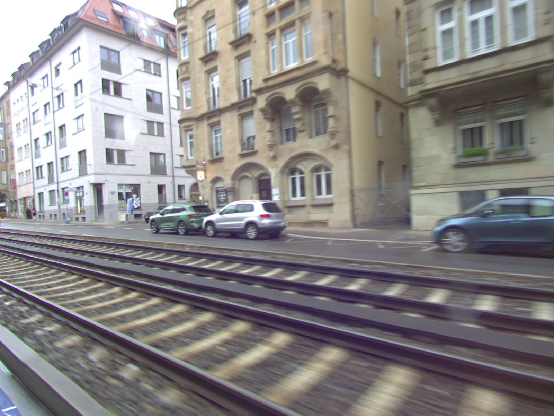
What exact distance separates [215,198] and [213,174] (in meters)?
1.65

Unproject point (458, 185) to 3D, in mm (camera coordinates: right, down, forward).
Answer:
(7125, -845, 14046)

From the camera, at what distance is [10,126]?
50.8 meters

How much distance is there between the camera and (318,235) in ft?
52.3

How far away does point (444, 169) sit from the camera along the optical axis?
14.4 metres

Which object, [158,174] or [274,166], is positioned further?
[158,174]

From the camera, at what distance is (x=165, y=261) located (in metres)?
9.69

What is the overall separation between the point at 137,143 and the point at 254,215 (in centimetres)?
2801

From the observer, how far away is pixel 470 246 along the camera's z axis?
9882mm

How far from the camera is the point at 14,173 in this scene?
168ft

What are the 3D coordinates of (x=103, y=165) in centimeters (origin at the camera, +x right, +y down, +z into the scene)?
(-1780, -426, 3439)

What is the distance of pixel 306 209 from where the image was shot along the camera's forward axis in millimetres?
18749

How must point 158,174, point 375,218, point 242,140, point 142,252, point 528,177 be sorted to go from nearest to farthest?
point 142,252, point 528,177, point 375,218, point 242,140, point 158,174

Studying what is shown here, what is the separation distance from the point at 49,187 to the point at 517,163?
4624 cm

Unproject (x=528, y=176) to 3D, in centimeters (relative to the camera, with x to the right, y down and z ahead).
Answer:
(887, -109, 1281)

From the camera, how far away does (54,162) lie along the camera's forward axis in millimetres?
39751

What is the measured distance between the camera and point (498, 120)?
533 inches

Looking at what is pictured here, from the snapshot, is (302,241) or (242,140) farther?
(242,140)

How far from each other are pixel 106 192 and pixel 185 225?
21585 mm

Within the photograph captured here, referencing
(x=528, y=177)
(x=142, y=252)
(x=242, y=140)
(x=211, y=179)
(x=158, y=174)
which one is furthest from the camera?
(x=158, y=174)

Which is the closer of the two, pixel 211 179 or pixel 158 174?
pixel 211 179

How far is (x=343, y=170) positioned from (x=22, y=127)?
50.9 metres

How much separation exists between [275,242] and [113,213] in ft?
87.6
